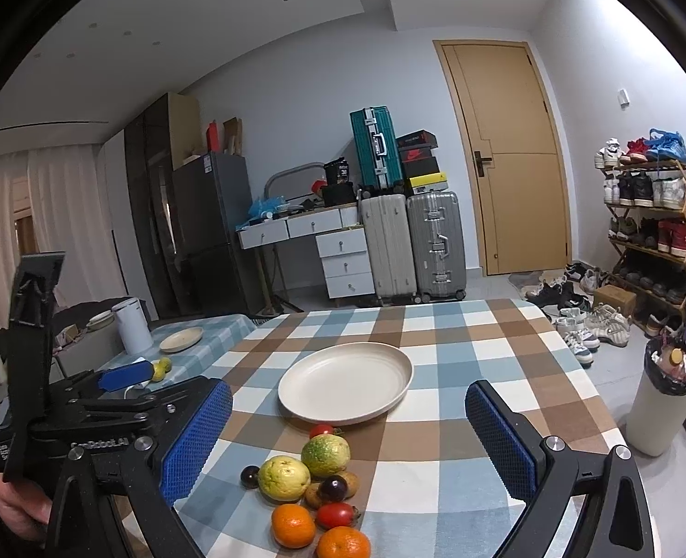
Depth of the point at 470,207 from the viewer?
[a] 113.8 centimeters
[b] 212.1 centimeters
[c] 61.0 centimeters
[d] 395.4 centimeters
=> [b]
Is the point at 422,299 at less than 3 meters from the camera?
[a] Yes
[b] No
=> [a]
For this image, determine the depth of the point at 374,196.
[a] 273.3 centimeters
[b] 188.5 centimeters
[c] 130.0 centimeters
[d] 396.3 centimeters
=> [b]
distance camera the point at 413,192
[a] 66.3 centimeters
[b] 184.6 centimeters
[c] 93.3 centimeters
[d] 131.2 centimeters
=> [b]
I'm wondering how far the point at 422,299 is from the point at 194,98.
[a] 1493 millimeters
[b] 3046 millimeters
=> [b]
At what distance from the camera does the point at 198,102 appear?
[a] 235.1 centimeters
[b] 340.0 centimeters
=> [a]
